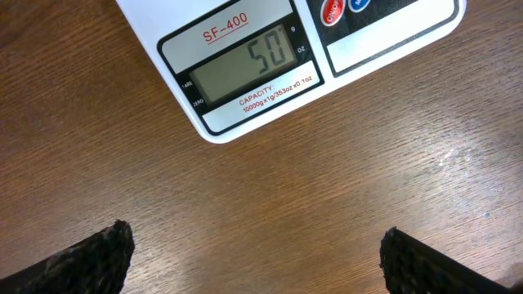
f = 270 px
Q: Compute the left/right, up/down and forward/back components of the move to the scale seen at (251, 56), in the hand frame.
A: 0.2 inches to the left, 2.2 inches up, 2.7 inches forward
